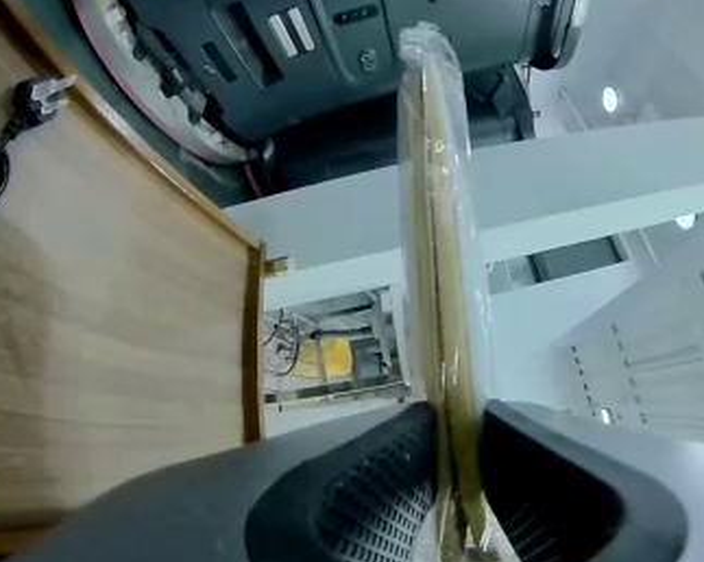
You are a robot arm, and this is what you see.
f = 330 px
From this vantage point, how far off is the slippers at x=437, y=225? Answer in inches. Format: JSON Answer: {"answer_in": 4.2}
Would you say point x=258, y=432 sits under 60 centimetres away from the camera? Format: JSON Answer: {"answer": true}
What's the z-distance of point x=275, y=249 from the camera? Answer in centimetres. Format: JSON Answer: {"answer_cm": 80.1}
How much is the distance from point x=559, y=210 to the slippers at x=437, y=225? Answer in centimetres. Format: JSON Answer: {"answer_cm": 67.8}
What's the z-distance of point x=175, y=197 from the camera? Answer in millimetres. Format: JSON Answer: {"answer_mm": 322}
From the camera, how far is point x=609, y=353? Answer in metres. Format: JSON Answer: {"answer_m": 3.071}
